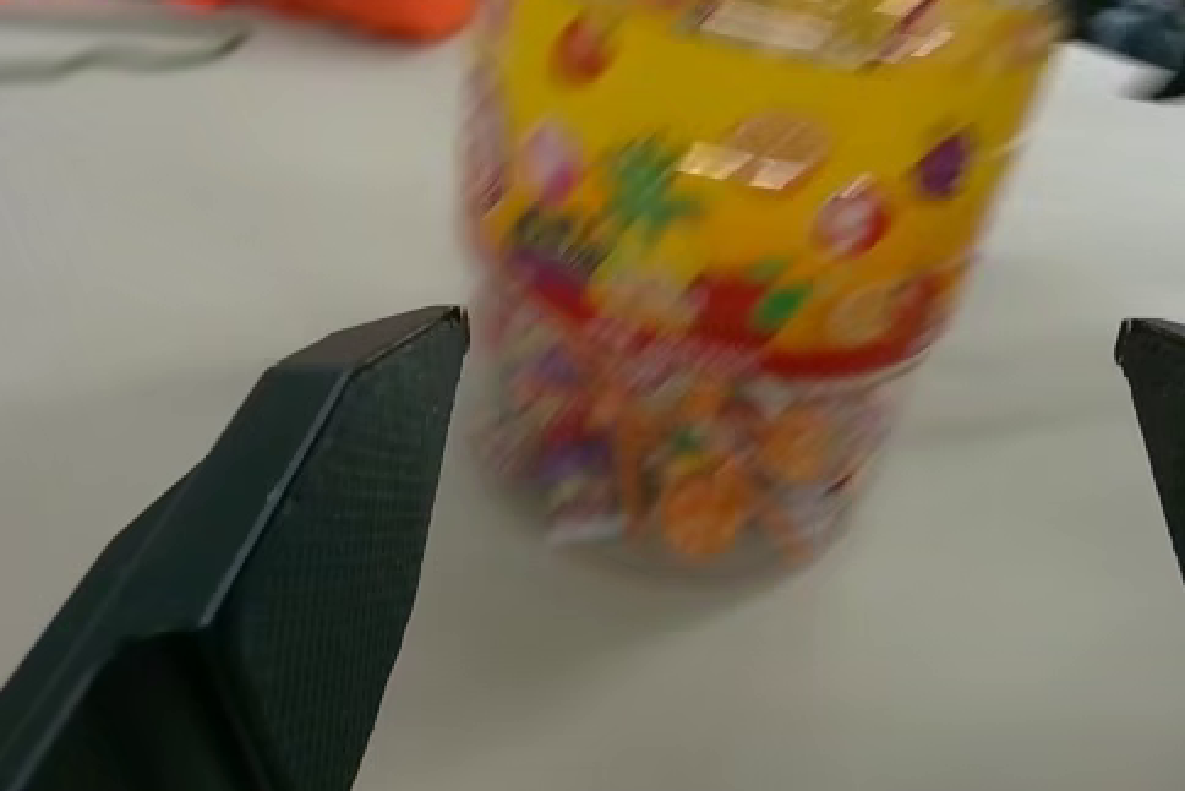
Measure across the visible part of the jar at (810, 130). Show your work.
True size ~ 12.6 cm
Endpoints: (467, 110), (1015, 143)
Apparent size = sqrt((1015 - 467)**2 + (143 - 110)**2) = 549 px
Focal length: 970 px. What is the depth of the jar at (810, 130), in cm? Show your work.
Depth = focal length * true size / apparent size = 970 * 12.6 / 549 = 22.3 cm
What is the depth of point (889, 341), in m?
0.23
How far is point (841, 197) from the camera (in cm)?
19.8
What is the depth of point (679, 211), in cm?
20.1
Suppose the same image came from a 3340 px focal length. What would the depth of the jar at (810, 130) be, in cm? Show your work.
Depth = focal length * true size / apparent size = 3340 * 12.6 / 549 = 76.7 cm
